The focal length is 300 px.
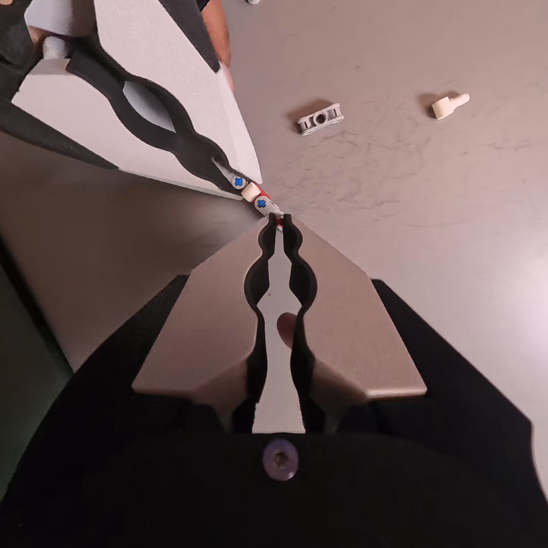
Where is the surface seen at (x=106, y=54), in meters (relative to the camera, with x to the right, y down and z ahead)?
(-0.057, -0.076, 0.099)

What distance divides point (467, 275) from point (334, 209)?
8.1 centimetres

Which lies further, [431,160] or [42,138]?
[431,160]

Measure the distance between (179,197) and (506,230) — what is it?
184 mm

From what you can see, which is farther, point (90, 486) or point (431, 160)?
point (431, 160)

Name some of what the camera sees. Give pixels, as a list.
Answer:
- small red pin (279, 223)

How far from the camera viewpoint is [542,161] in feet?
0.470

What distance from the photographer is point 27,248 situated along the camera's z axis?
0.212 meters

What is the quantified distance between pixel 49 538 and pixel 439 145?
0.187 m

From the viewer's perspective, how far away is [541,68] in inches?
5.22

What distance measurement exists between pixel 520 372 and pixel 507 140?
0.127 meters

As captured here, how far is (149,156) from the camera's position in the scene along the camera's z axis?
132mm

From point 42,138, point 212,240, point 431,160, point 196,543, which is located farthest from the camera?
point 212,240

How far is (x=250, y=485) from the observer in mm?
50

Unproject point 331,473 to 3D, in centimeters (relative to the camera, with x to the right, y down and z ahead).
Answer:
(0.9, 3.1, 5.1)

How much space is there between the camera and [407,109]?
5.82 inches

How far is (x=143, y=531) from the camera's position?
0.152 feet

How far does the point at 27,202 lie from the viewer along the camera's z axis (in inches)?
7.99
